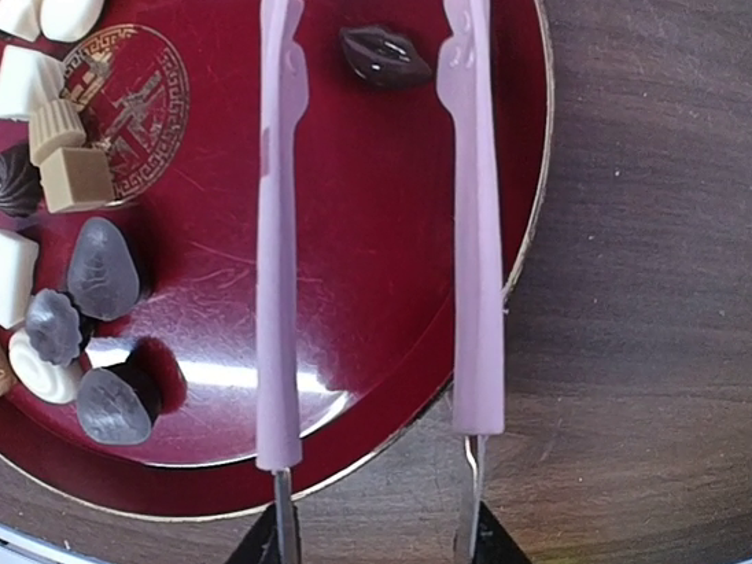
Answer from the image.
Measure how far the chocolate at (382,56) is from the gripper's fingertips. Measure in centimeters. The gap is 12.6 cm.
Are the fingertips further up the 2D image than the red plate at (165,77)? No.
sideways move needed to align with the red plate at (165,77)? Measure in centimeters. About 7.4 cm left, I think.
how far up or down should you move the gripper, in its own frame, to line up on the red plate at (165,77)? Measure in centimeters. It's 9.3 cm up.
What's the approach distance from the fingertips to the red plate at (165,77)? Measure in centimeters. Approx. 9.8 cm.
